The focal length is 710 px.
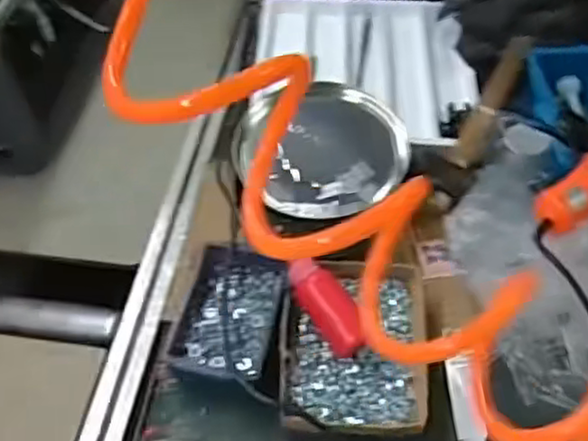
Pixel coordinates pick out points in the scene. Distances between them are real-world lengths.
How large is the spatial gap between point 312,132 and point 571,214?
0.941 ft

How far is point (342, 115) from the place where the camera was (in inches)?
31.53

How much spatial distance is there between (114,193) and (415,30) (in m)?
0.488

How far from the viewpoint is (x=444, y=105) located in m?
0.931

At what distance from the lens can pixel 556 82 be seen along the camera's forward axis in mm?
947

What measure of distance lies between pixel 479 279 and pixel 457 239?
0.048 m

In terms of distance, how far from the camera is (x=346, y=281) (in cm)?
74.4

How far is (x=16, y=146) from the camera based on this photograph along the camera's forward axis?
0.862m

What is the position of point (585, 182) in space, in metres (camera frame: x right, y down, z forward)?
(0.295, -0.038, 0.709)

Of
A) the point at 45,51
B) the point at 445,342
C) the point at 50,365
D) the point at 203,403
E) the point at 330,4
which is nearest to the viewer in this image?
the point at 445,342

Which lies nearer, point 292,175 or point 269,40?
point 292,175

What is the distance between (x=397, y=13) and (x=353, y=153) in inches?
14.35

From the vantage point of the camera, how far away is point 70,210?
0.866 m

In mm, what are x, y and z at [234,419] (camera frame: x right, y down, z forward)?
(-56, 189, 675)

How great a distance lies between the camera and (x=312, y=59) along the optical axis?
997mm

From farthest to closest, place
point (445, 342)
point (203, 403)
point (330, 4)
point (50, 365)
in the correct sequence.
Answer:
point (330, 4) → point (50, 365) → point (203, 403) → point (445, 342)

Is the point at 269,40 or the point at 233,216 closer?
the point at 233,216

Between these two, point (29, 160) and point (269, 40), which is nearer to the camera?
point (29, 160)

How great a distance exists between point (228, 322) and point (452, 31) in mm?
564

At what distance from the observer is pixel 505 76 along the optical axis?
914 millimetres

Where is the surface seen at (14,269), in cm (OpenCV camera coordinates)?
(-43.0, 7.6, 110.5)

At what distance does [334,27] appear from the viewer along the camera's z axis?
104.1 centimetres

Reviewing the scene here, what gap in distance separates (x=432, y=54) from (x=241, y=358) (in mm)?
541
